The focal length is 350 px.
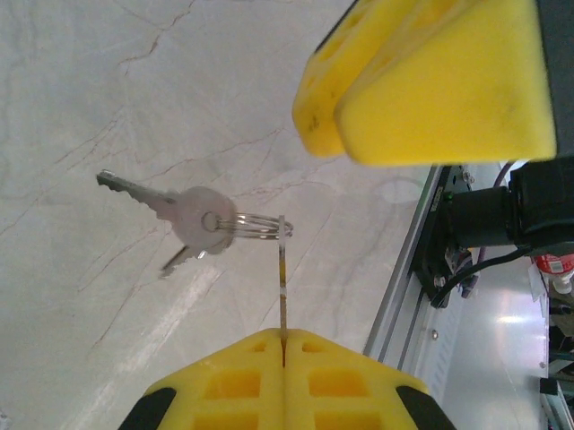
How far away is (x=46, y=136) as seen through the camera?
129 millimetres

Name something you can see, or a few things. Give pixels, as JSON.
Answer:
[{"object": "key ring", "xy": [251, 223]}]

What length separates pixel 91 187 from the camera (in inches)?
5.45

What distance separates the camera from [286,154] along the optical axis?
22.4cm

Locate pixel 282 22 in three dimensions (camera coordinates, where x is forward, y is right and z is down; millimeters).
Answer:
(239, 0, -132)

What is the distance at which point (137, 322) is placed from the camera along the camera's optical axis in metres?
0.144

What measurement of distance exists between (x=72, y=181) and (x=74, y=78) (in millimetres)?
42

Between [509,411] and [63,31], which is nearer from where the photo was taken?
[63,31]

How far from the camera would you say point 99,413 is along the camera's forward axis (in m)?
0.130

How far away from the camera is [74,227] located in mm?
132

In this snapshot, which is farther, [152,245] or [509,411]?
[509,411]

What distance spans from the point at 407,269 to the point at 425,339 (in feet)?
0.231

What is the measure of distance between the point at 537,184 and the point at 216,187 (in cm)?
28.9

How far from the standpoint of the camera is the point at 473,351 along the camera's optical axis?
1.385ft

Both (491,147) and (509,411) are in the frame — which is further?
(509,411)

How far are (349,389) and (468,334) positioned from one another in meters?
0.415

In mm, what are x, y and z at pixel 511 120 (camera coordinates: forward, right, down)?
(62, 41, -17)

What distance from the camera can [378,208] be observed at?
0.300 metres
